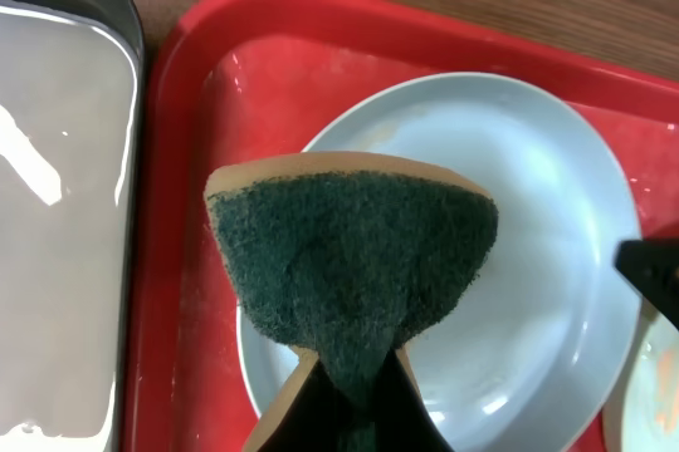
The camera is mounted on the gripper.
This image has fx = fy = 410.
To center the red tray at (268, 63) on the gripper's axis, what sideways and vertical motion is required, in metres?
The in-plane displacement from the gripper axis to the red tray at (268, 63) amounts to 0.034 metres to the left and 0.060 metres up.
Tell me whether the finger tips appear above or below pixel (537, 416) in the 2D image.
The finger tips appear above pixel (537, 416) in the 2D image.
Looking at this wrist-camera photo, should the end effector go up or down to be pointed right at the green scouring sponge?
Go up to aim at the green scouring sponge.
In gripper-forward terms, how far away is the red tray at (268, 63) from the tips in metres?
About 0.095 metres.
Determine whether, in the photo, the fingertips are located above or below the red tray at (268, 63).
The fingertips appear below the red tray at (268, 63) in the photo.
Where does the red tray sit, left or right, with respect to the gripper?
For the red tray, it's left.
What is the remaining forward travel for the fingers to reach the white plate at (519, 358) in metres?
Approximately 0.085 metres.
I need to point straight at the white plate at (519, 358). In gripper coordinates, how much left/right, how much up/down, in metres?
Move 0.081 metres to the right and 0.078 metres down.
